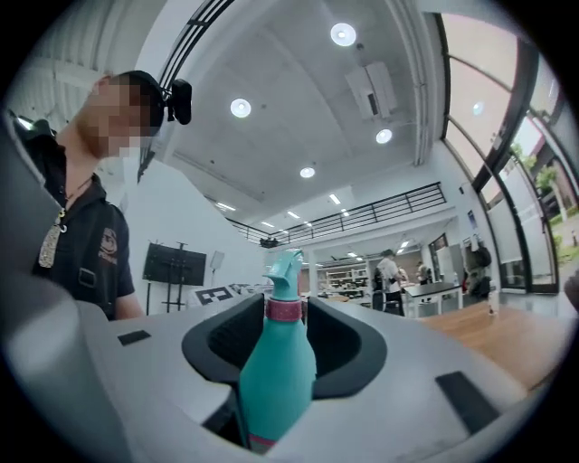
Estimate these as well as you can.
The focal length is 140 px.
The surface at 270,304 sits 9.5cm from the camera.
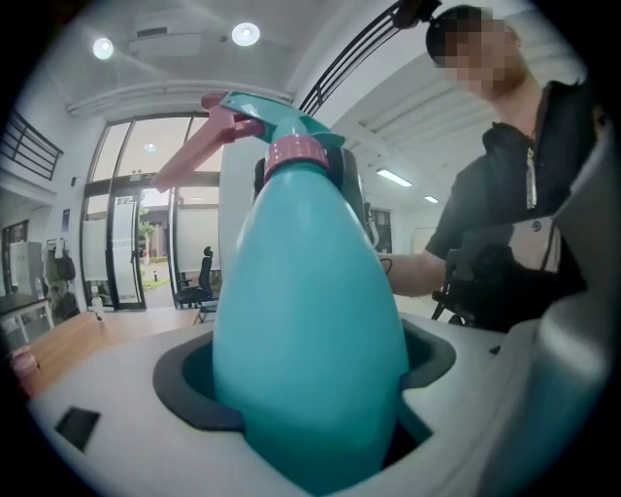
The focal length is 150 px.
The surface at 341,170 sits 10.3cm from the camera.
